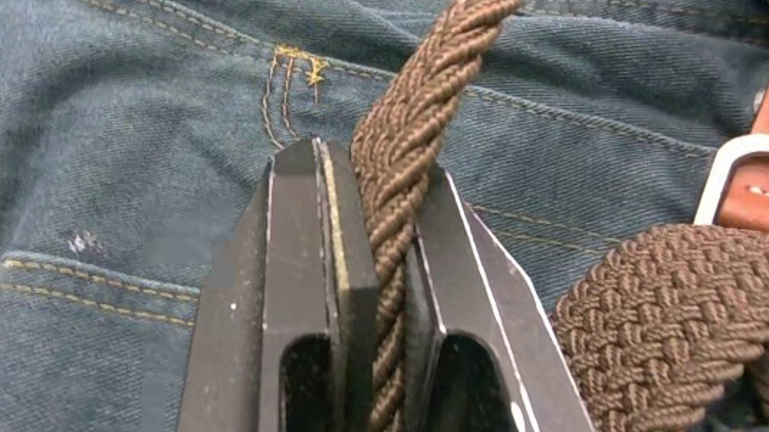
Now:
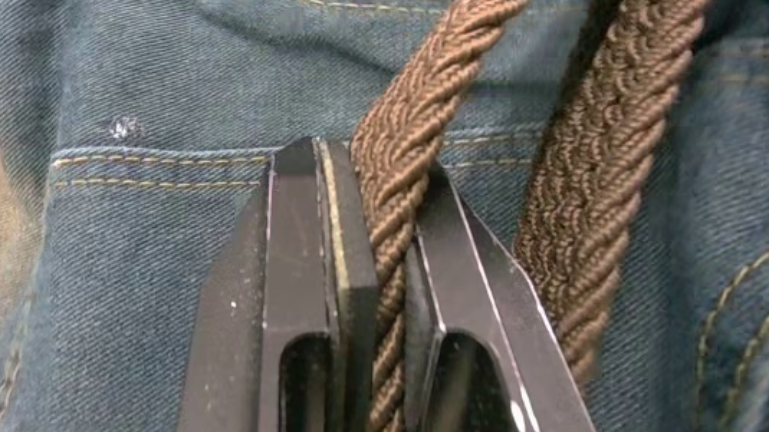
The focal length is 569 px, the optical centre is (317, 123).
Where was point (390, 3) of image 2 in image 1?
hidden
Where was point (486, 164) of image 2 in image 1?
hidden
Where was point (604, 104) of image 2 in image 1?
hidden
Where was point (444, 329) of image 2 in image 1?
on the gripper
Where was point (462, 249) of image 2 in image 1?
on the gripper
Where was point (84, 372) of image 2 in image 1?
out of view
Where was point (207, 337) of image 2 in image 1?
on the gripper
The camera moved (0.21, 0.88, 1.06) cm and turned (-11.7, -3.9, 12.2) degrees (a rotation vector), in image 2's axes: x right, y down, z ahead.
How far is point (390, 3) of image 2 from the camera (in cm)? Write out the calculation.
Match in image 1: hidden, so can't triangulate
Estimated depth ≈ 12.4 cm
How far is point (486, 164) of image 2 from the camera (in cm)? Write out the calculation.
Match in image 1: hidden, so can't triangulate
Estimated depth ≈ 11.0 cm
